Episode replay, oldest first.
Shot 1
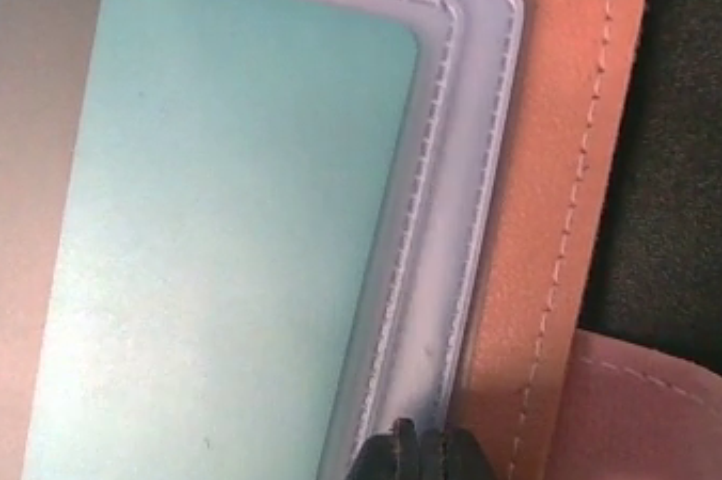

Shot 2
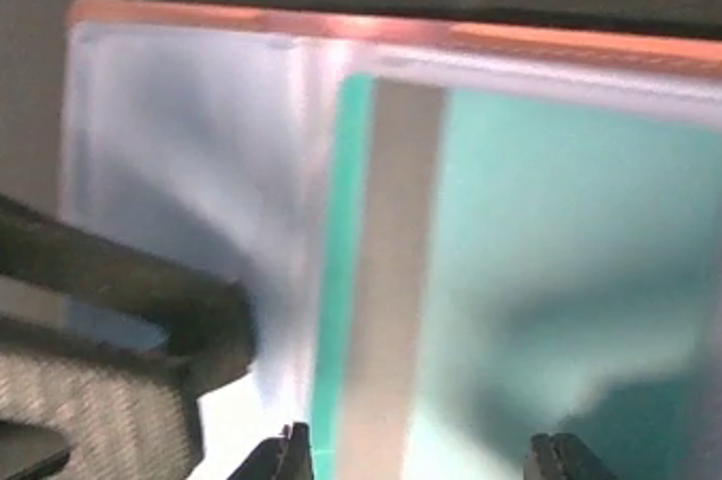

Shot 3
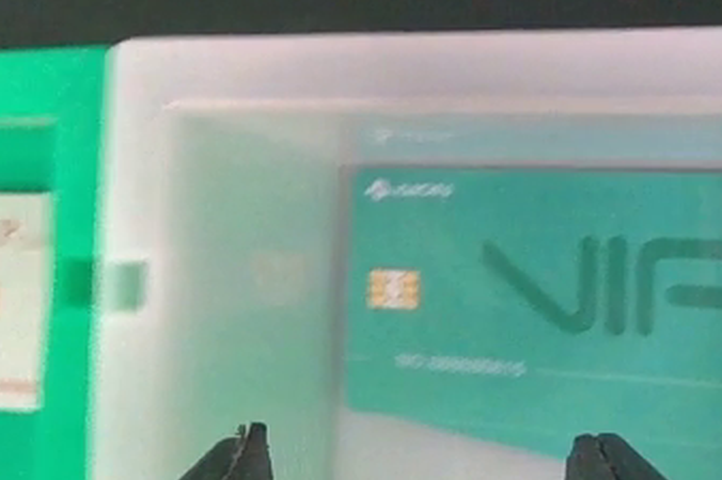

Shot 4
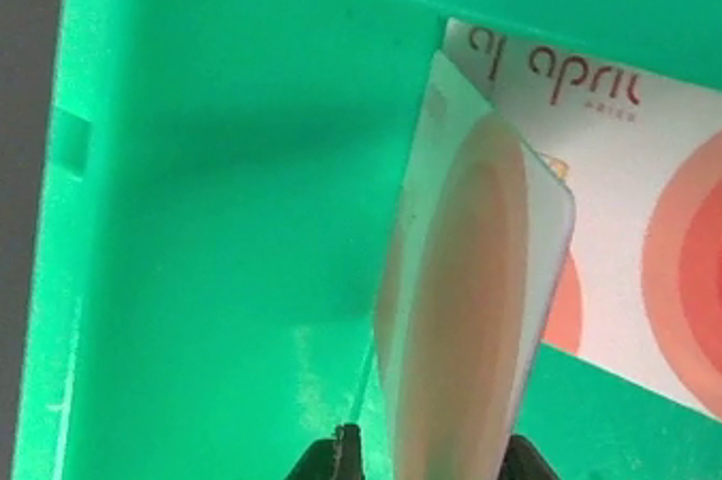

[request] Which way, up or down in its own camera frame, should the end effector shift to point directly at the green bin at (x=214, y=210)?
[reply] Go up to aim at the green bin at (x=214, y=210).
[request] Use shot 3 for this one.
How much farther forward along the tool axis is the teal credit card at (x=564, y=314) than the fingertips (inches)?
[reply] I'd say 2.9 inches.
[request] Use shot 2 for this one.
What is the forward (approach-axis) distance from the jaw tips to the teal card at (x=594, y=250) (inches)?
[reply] About 0.6 inches along the axis.
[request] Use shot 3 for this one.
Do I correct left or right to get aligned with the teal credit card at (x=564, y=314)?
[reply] Right.
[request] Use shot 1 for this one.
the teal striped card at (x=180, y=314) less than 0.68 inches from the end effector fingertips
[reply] no
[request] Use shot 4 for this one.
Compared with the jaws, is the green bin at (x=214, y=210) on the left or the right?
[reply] The green bin at (x=214, y=210)? left.
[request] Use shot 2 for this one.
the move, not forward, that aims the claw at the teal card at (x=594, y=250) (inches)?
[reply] Move 0.8 inches right and 0.9 inches up to align with the teal card at (x=594, y=250).
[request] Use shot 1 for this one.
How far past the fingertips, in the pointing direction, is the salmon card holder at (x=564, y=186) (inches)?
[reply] Around 0.5 inches forward.
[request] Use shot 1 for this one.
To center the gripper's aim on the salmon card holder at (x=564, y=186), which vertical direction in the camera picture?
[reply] Needs to go up.
